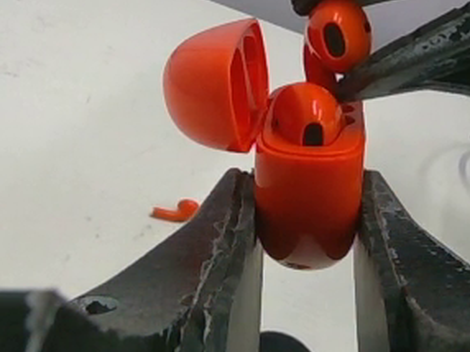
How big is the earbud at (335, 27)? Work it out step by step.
Real span ≈ 1.4 cm
Opposite edges: (317, 4), (360, 60)
Span in pixels = √((360 − 317)² + (60 − 4)²) = 71 px
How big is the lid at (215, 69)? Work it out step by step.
Real span ≈ 2.3 cm
Opposite edges: (215, 28), (215, 147)
Span in pixels = 147 − 28 = 119 px
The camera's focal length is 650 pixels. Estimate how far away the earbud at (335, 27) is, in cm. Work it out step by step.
Depth = focal length × real span ÷ span in pixels = 650 × 1.4 ÷ 71 = 12.8 cm
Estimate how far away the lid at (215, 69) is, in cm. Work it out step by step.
Depth = focal length × real span ÷ span in pixels = 650 × 2.3 ÷ 119 = 12.6 cm
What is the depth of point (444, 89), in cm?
14.9
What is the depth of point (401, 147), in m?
0.618
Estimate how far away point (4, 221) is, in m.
0.399
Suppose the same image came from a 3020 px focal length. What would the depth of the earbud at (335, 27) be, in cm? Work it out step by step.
Depth = focal length × real span ÷ span in pixels = 3020 × 1.4 ÷ 71 = 59.5 cm
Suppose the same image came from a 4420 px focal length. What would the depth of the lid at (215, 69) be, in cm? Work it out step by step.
Depth = focal length × real span ÷ span in pixels = 4420 × 2.3 ÷ 119 = 85.4 cm
